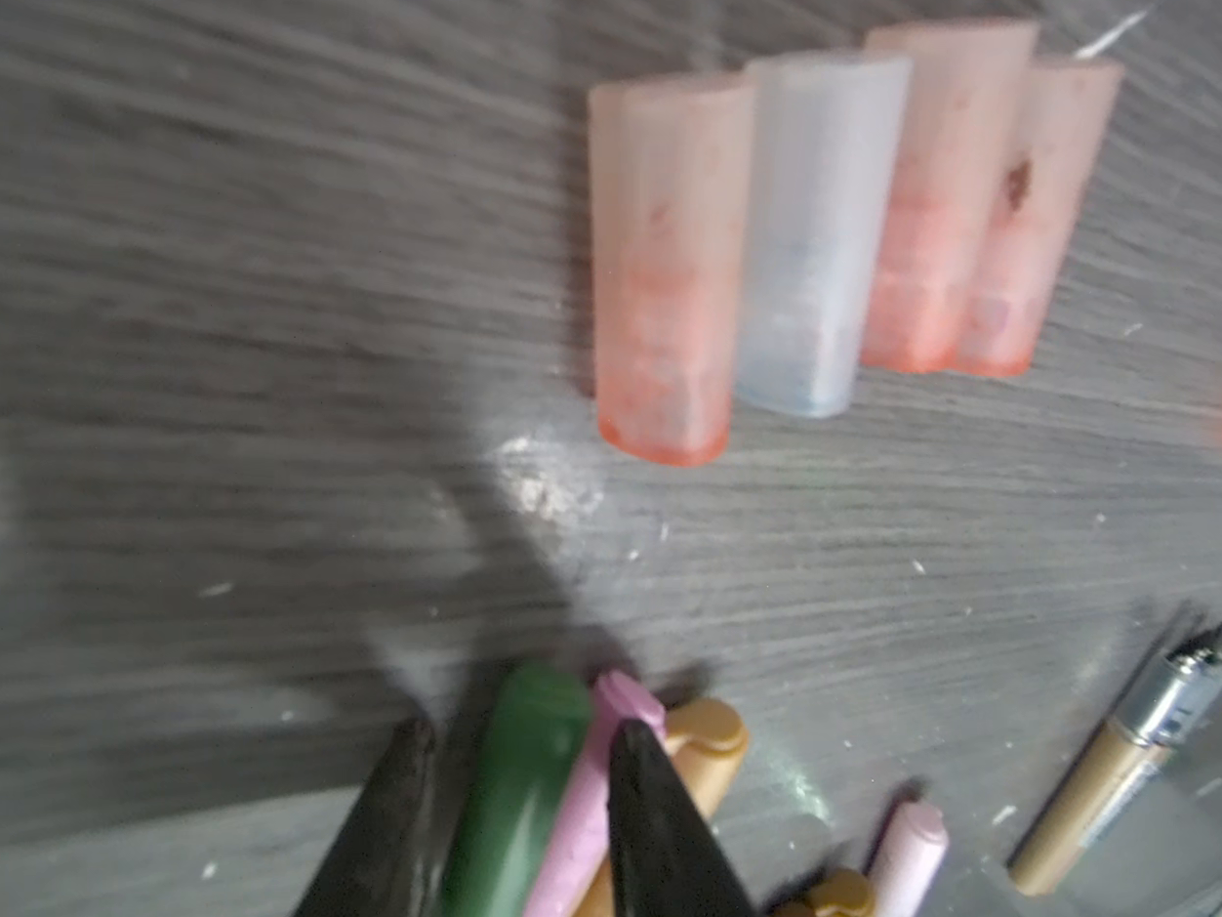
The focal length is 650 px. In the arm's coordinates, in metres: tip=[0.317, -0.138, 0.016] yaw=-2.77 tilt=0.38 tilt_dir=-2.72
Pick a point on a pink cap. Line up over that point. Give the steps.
Pink cap: pixel (581, 832)
Spot straight below the gripper: (511, 767)
Offset right in the picture ~ 0.010 m
Offset up in the picture ~ -0.015 m
Picture right, in the arm's axes = (cos(yaw), sin(yaw)) = (cos(-2.77), sin(-2.77)) = (-0.932, -0.363)
Picture up, in the arm's axes = (-sin(yaw), cos(yaw)) = (0.363, -0.932)
Move = offset right * picture right + offset up * picture up = 0.010 * (-0.932, -0.363) + (-0.015) * (0.363, -0.932) = (-0.015, 0.010) m
New position = tip + move = (0.317, -0.138) + (-0.015, 0.010) = (0.302, -0.128) m
Distance to move = sqrt((-0.015)**2 + 0.010**2) = 0.018 m
Already lined up (within 0.02 m)? 0.018 < 0.02, so yes
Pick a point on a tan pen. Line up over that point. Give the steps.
Tan pen: pixel (1179, 681)
Spot straight below the gripper: (511, 767)
Offset right in the picture ~ 0.229 m
Offset up in the picture ~ -0.082 m, ignoring height (the point only appears above the landing spot because of the viewpoint)
Picture right, in the arm's axes = (cos(yaw), sin(yaw)) = (cos(-2.77), sin(-2.77)) = (-0.932, -0.363)
Picture up, in the arm's axes = (-sin(yaw), cos(yaw)) = (0.363, -0.932)
Move = offset right * picture right + offset up * picture up = 0.229 * (-0.932, -0.363) + (-0.082) * (0.363, -0.932) = (-0.243, -0.007) m
New position = tip + move = (0.317, -0.138) + (-0.243, -0.007) = (0.074, -0.145) m
Distance to move = sqrt((-0.243)**2 + (-0.007)**2) = 0.243 m
Already lined up (within 0.02 m)? 0.243 >= 0.02, so no
